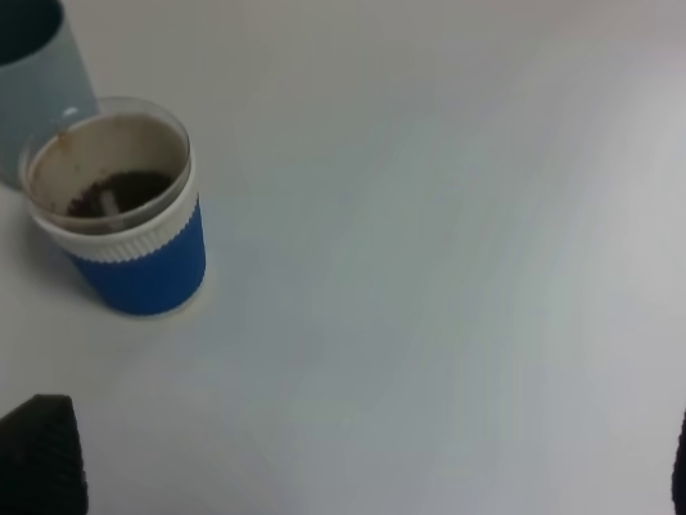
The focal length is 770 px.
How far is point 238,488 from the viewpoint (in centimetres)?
35.6

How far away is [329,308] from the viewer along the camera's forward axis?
416 millimetres

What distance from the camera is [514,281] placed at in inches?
16.77

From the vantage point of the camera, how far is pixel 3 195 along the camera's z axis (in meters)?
0.47

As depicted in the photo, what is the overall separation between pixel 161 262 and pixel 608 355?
9.03 inches

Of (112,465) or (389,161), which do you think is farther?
(389,161)

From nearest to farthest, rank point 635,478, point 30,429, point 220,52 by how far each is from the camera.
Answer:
point 30,429
point 635,478
point 220,52

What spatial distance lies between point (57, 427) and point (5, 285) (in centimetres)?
34.7

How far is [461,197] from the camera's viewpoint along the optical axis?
1.525 feet

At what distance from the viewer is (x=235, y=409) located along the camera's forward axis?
38.0 cm

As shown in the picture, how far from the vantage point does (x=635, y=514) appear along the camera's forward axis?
0.35 meters

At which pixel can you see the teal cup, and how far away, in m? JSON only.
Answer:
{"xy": [16, 68], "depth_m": 0.389}

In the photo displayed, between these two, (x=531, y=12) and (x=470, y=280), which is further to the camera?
(x=531, y=12)

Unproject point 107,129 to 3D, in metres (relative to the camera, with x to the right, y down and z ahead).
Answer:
(-0.115, -0.063, 0.384)

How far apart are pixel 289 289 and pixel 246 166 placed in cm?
9.8

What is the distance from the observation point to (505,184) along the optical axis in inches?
18.55

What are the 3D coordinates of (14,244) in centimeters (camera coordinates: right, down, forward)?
(-18.5, -0.7, 44.5)

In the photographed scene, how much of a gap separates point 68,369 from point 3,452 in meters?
0.31
